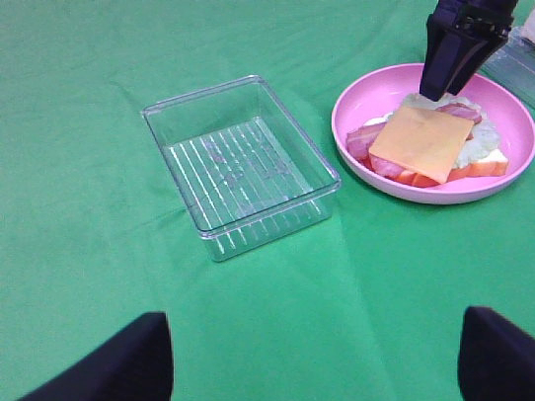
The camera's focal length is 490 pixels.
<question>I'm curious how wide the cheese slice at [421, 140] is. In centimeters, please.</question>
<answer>Looks like 8.0 centimeters.</answer>
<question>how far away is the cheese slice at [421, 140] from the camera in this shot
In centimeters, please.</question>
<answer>It's roughly 49.3 centimeters from the lens.</answer>
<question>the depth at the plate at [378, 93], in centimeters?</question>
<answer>57.4 centimeters from the camera.</answer>
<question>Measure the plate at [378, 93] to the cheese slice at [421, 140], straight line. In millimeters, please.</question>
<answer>About 111 millimeters.</answer>
